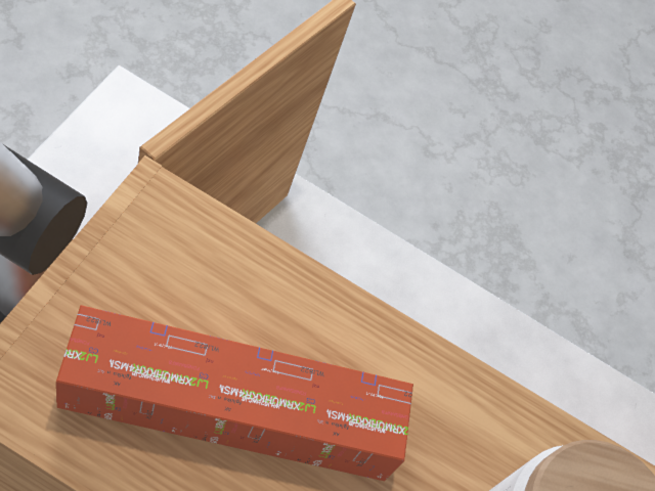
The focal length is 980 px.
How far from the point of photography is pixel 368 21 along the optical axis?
93.62 inches

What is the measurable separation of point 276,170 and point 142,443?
1.264ft

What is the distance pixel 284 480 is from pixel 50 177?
295 millimetres

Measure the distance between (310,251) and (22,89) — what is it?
4.323ft

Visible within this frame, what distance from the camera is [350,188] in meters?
2.130

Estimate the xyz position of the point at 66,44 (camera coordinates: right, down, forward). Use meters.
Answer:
(-0.570, -0.438, 2.147)

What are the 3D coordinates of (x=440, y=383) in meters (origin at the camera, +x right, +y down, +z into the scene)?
(0.069, 0.084, 0.602)

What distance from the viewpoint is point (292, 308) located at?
1.981 feet

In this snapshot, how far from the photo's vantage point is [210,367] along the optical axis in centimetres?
52.9

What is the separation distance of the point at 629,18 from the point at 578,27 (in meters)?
0.164

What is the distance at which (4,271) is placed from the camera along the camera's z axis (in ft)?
2.449

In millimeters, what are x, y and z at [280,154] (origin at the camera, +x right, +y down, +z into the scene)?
(-41, -79, 858)

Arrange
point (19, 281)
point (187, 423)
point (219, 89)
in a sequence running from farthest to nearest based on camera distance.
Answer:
point (19, 281)
point (219, 89)
point (187, 423)

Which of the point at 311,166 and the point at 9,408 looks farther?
the point at 311,166

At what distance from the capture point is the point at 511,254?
7.026ft

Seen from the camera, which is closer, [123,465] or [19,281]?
[123,465]

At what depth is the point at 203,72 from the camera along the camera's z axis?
7.197ft

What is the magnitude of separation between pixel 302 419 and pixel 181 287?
121 mm

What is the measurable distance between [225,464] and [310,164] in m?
1.618

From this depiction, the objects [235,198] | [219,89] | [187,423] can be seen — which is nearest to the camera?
[187,423]

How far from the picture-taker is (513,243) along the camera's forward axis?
2.156 m

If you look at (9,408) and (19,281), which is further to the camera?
(19,281)

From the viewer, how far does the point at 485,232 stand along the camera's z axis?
2.154 m
